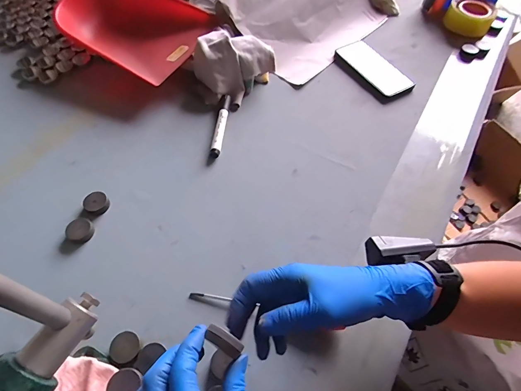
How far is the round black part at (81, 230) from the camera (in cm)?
44.2
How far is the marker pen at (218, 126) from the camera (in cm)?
55.7
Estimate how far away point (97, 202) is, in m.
0.460
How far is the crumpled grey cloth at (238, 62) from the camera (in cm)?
60.2
